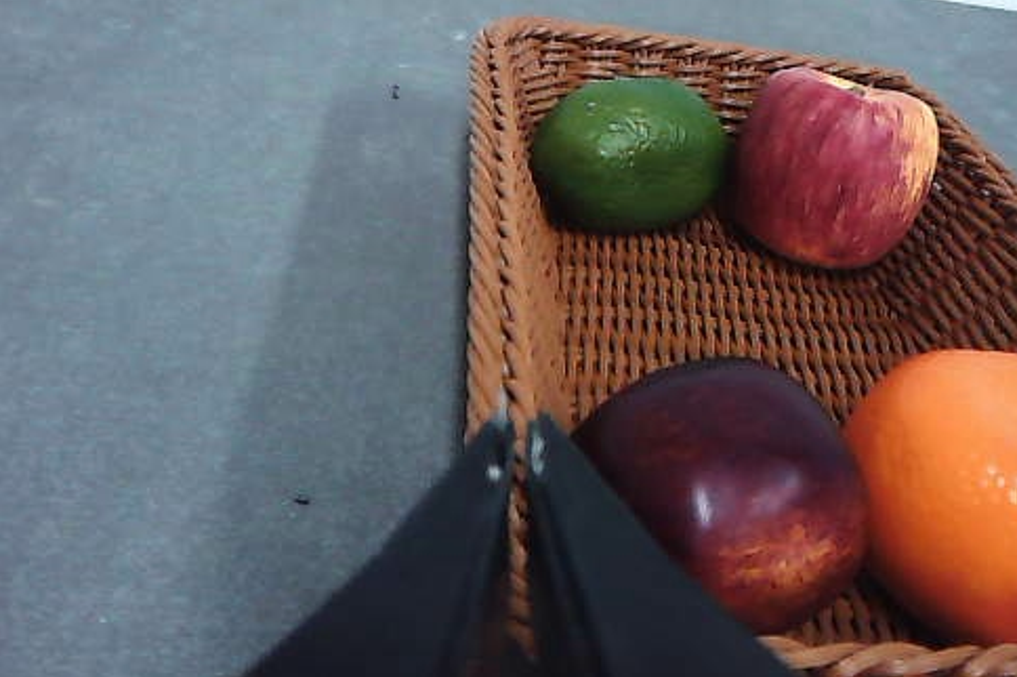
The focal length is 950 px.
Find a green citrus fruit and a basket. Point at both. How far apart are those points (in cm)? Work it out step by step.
Green citrus fruit: pixel (629, 150), depth ≈ 33.8 cm
Basket: pixel (576, 312), depth ≈ 32.5 cm
Offset in the image plane ≈ 5.9 cm
Depth offset = 33.8 - 32.5 = 1.3 cm
Straight-line distance = √(offset in the image plane² + depth offset²) = √(5.9² + 1.3²) = 6.0 cm
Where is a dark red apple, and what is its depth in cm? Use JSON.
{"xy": [732, 465], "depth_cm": 19.7}
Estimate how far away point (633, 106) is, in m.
0.344
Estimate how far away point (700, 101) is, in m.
0.364
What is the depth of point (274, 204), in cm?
37.0
